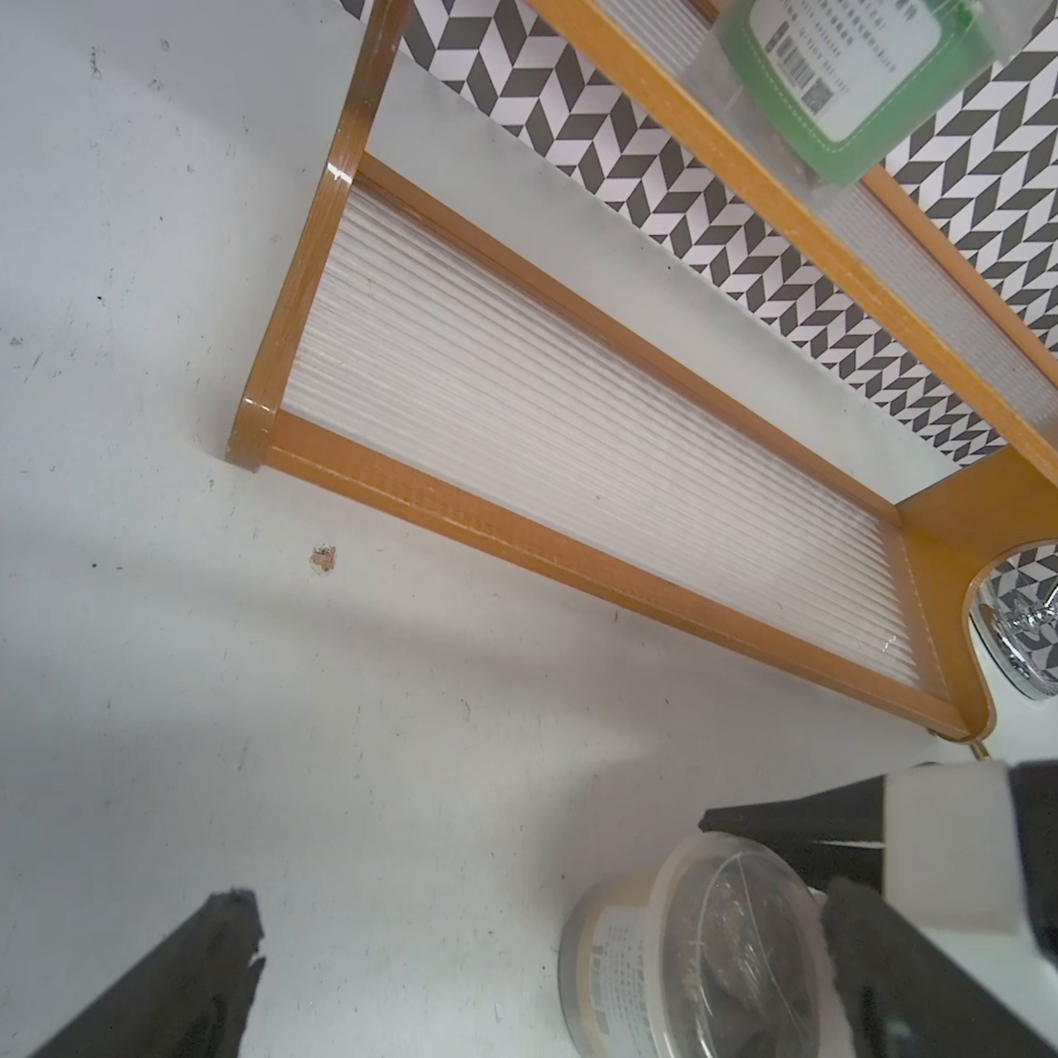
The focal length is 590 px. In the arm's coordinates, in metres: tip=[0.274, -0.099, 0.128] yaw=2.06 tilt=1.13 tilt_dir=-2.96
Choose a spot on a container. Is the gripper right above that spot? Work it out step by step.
Container: at (692, 945)
Where the gripper would land: (307, 936)
Gap right in the image ~ 0.102 m
Gap up in the image ~ -0.001 m
Image right, in the arm's axes = (cos(yaw), sin(yaw)) = (cos(2.06), sin(2.06)) = (-0.470, 0.883)
Image up, in the arm's axes = (-sin(yaw), cos(yaw)) = (-0.883, -0.470)
Move = gap right * image right + gap up * image up = 0.102 * (-0.470, 0.883) + (-0.001) * (-0.883, -0.470) = (-0.047, 0.091) m
Target = tip + move = (0.274, -0.099) + (-0.047, 0.091) = (0.227, -0.008) m
Distance to move = sqrt((-0.047)**2 + 0.091**2) = 0.102 m
Lined up (within 0.02 m)? 0.102 >= 0.02, so no
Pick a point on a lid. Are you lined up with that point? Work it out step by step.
Lid: at (745, 964)
Where the gripper would land: (307, 936)
Gap right in the image ~ 0.124 m
Gap up in the image ~ -0.005 m
Image right, in the arm's axes = (cos(yaw), sin(yaw)) = (cos(2.06), sin(2.06)) = (-0.470, 0.883)
Image up, in the arm's axes = (-sin(yaw), cos(yaw)) = (-0.883, -0.470)
Move = gap right * image right + gap up * image up = 0.124 * (-0.470, 0.883) + (-0.005) * (-0.883, -0.470) = (-0.054, 0.112) m
Target = tip + move = (0.274, -0.099) + (-0.054, 0.112) = (0.220, 0.013) m
Distance to move = sqrt((-0.054)**2 + 0.112**2) = 0.124 m
Lined up (within 0.02 m)? 0.124 >= 0.02, so no
